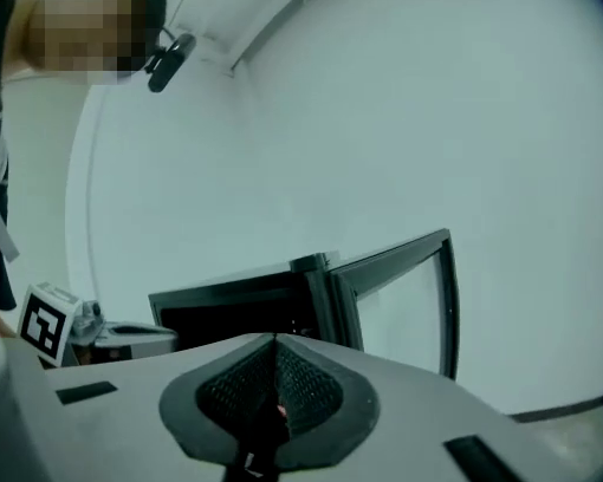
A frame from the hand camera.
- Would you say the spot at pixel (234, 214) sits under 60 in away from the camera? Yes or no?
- Yes
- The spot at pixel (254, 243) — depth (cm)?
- 104 cm
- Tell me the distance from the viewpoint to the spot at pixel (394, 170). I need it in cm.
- 69 cm
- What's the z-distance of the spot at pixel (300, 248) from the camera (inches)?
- 39 in
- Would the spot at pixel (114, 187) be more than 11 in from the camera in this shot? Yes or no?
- Yes
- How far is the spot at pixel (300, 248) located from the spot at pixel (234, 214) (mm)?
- 428 mm
